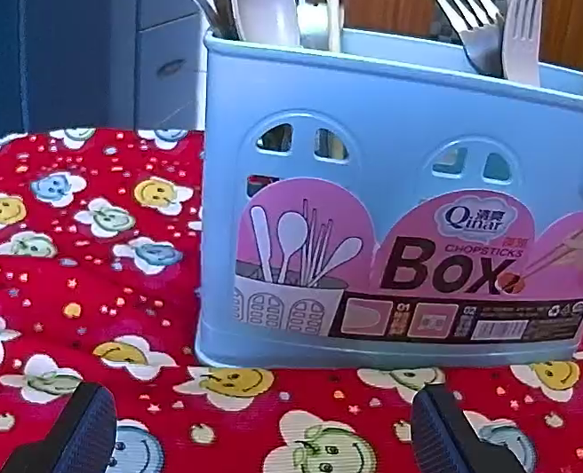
light blue utensil box pixel	413,227
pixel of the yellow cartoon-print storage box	Not found
